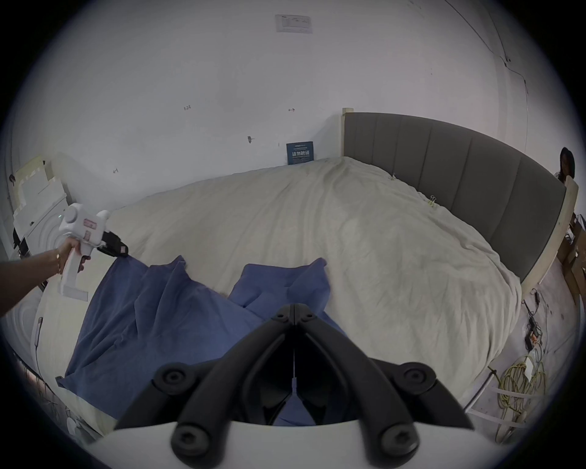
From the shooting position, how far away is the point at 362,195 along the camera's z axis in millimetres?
532

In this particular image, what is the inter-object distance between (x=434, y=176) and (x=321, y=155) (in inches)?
31.48

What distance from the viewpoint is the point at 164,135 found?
0.744 m

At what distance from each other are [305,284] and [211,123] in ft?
3.351

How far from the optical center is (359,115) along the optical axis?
2.456ft

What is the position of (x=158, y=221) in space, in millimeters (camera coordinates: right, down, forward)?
(-522, -50, 544)

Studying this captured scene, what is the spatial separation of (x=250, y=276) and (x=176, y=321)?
0.171m

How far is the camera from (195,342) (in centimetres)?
21.9

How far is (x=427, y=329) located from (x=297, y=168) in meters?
0.849

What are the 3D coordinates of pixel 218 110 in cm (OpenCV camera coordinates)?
(-42.6, -71.3, 77.0)

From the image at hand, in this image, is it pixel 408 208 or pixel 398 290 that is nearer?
pixel 398 290

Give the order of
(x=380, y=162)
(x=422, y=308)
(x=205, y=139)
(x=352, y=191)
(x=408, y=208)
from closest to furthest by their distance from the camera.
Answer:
(x=422, y=308)
(x=408, y=208)
(x=352, y=191)
(x=380, y=162)
(x=205, y=139)

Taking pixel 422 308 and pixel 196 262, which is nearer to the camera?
pixel 422 308

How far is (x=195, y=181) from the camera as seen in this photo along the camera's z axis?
97.1cm

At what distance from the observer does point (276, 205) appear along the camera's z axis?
0.533 metres

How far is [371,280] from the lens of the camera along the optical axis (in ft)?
0.978

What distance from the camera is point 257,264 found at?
0.339m

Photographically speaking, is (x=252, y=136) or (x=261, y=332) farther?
(x=252, y=136)

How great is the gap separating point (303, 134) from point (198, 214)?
816 millimetres

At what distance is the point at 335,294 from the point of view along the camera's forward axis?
0.930 ft

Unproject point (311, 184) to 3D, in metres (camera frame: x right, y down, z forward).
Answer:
(0.071, -0.189, 0.635)

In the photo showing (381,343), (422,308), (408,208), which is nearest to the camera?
(381,343)

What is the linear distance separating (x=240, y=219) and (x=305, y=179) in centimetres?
32.9
